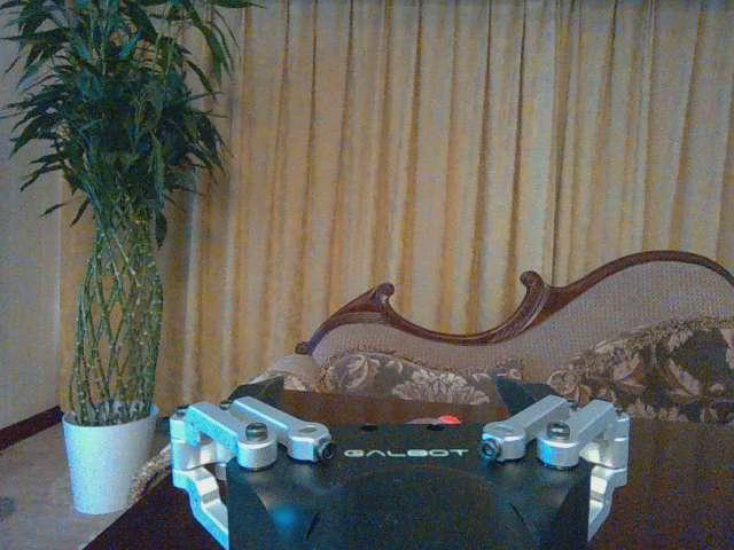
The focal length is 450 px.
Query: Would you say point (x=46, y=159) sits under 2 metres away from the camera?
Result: yes
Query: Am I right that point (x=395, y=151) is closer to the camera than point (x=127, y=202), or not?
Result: no
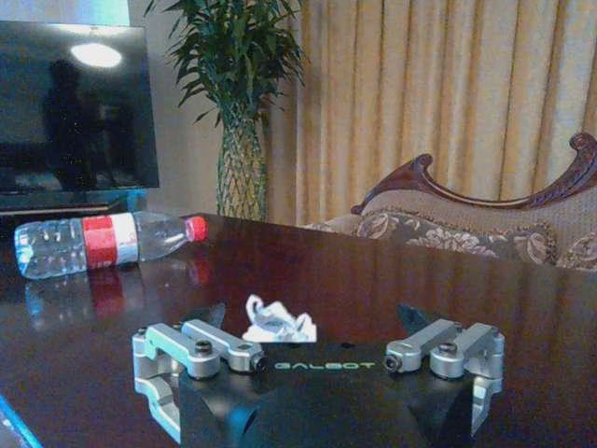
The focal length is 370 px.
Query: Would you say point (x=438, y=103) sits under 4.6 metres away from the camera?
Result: yes
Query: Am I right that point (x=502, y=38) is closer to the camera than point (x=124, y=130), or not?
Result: yes
